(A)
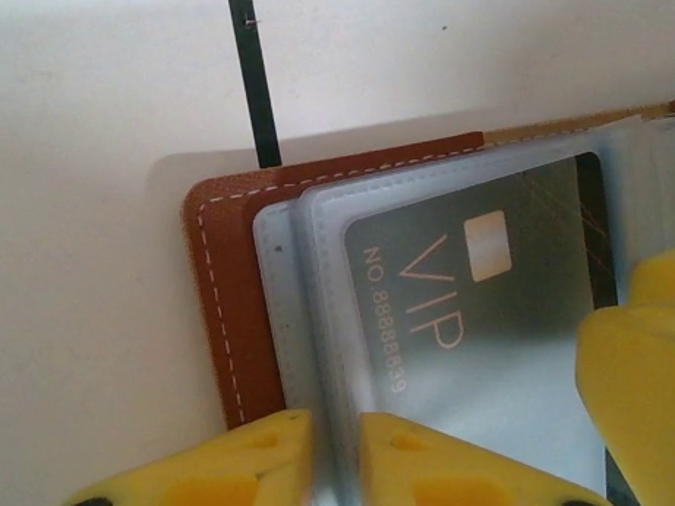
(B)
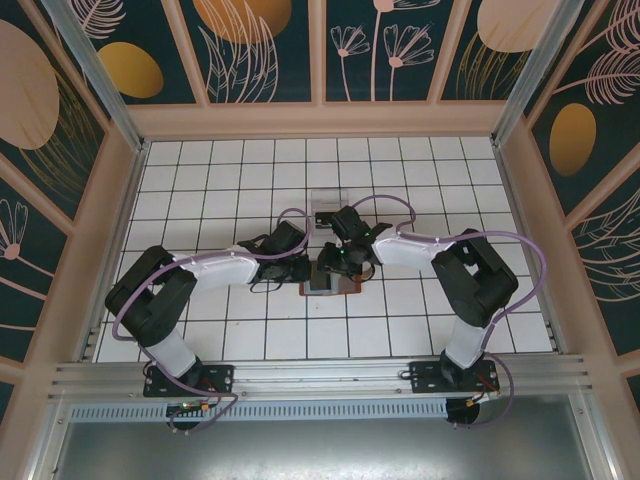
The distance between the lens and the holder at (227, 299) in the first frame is 9.0 centimeters.
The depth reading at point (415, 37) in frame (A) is 10.4 centimeters.
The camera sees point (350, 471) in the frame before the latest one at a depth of 9.6 centimeters.
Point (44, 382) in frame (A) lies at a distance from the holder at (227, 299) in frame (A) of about 3.1 centimeters.
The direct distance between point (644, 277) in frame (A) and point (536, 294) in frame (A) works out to 2.2 centimeters.
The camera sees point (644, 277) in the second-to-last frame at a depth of 10.7 centimeters.
